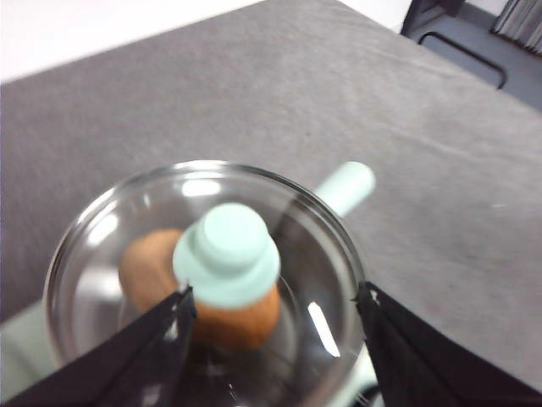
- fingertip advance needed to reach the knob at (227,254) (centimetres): 3.8
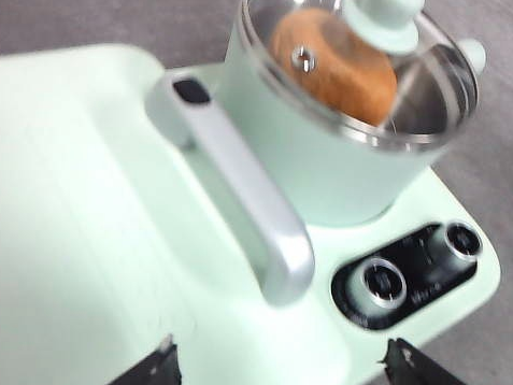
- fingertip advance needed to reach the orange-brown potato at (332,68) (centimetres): 20.9
